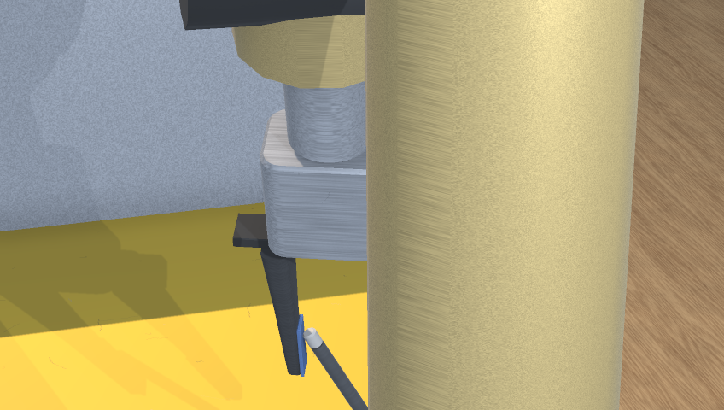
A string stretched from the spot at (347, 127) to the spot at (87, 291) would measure sixty-two centimetres.
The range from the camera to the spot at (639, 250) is three hundred twenty centimetres.
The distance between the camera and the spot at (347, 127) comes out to seventy-four centimetres.
